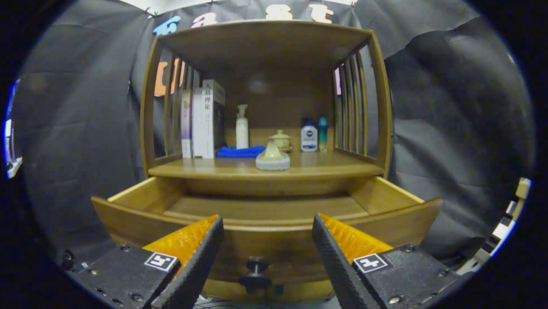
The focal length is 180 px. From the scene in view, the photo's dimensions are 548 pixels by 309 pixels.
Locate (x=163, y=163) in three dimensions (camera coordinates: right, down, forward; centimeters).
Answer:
(-28.5, 2.9, 41.0)

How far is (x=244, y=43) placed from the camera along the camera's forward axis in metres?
0.402

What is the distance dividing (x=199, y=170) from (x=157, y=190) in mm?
119

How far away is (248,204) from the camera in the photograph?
44.7cm

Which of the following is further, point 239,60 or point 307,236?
point 239,60

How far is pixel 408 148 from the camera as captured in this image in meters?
0.758

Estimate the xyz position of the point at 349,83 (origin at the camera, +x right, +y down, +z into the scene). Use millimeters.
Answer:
(234, -251, 490)

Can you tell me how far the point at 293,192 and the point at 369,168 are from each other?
23.1cm

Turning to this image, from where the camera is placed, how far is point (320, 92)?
65.2cm

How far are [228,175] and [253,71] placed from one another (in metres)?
0.512

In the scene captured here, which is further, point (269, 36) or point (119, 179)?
point (119, 179)

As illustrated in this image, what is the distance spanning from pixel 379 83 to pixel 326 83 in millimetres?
342

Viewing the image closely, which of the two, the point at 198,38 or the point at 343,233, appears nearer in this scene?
the point at 343,233

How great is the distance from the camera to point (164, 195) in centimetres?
36.8

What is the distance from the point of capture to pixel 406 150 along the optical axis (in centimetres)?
76.8

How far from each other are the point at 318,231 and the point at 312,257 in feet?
0.215

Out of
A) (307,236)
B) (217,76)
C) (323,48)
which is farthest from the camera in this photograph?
(217,76)

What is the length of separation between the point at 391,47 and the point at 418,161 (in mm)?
696

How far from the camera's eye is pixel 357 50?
0.397 meters

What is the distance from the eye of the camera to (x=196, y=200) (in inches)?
17.53

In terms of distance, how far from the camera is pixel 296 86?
2.128 ft

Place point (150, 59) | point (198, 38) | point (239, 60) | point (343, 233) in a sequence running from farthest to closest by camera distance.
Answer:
point (239, 60) → point (198, 38) → point (150, 59) → point (343, 233)

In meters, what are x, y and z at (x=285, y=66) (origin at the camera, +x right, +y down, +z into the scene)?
(0.043, -0.369, 0.595)
